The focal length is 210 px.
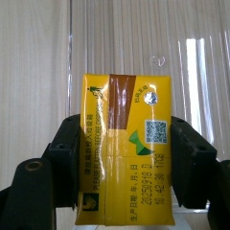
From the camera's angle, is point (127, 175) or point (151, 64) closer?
point (127, 175)

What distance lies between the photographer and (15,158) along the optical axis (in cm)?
20.6

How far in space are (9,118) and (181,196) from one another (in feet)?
0.65

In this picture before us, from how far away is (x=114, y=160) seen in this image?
7.2 cm

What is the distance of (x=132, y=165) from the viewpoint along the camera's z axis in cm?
7.2

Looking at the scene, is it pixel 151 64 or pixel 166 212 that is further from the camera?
pixel 151 64

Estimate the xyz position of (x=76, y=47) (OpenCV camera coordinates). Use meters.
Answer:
(-0.043, -0.074, 0.227)

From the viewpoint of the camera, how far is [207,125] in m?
0.21

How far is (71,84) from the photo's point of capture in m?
0.22

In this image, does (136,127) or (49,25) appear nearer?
(136,127)

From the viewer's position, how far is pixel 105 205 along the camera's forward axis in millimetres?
70

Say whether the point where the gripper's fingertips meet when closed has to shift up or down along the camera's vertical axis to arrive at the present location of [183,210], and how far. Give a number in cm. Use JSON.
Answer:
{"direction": "down", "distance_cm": 8.3}

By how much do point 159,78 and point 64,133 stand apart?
0.04 meters

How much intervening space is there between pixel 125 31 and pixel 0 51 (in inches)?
5.55

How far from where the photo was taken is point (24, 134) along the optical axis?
0.690 ft

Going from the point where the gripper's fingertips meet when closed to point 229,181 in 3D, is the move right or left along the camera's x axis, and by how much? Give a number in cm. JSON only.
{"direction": "right", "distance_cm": 2.9}

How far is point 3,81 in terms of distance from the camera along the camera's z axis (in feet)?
0.72

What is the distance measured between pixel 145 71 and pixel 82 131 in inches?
6.42

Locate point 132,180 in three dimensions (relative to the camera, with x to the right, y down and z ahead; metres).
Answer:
(0.006, 0.022, 0.071)

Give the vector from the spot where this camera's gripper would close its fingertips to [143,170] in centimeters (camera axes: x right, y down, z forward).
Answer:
(0.8, 1.2, -4.1)

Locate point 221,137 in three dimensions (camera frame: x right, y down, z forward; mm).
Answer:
(105, 22, 211)

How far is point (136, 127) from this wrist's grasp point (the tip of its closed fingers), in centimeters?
3.9

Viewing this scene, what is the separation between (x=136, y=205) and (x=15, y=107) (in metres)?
0.19

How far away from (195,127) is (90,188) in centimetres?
16.8

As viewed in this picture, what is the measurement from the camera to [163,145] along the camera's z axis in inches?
2.99
